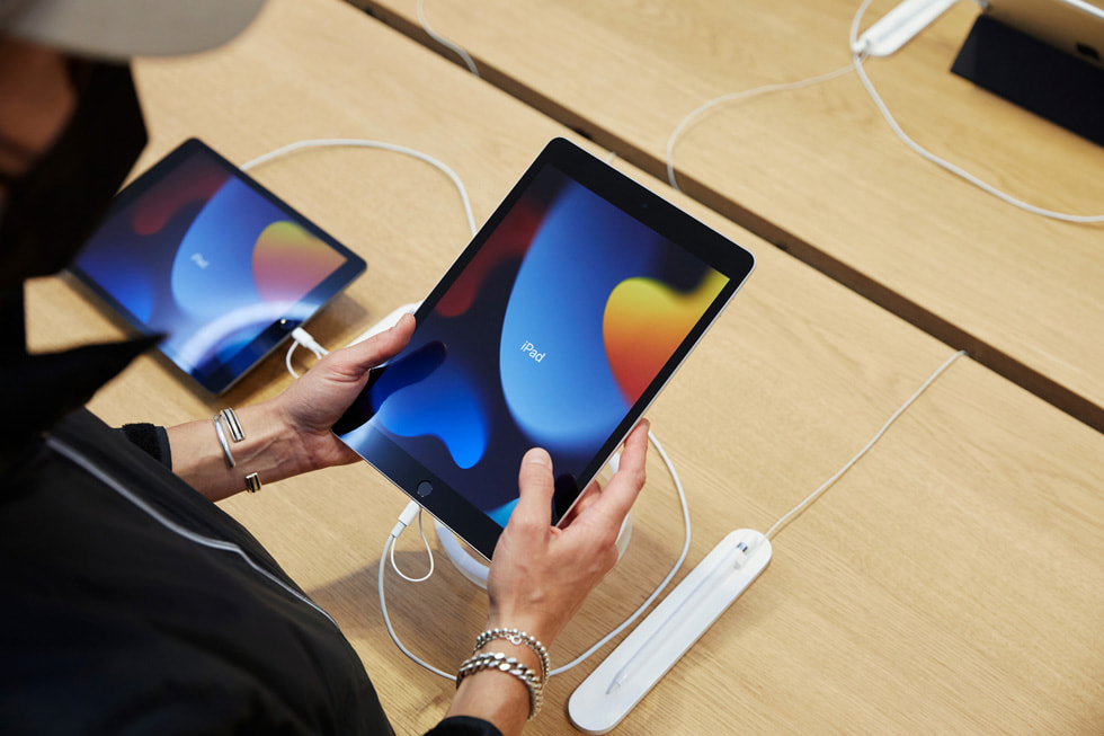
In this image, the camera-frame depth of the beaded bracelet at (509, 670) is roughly 823 millimeters.
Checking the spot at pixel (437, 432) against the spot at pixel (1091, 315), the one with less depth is the spot at pixel (437, 432).
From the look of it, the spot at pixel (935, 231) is 1166 millimeters from the camera.
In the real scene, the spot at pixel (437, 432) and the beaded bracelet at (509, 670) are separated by 216 millimeters, point to point.
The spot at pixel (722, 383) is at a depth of 1073 millimeters.
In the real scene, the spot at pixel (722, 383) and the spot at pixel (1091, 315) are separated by 376 millimeters, point to point.
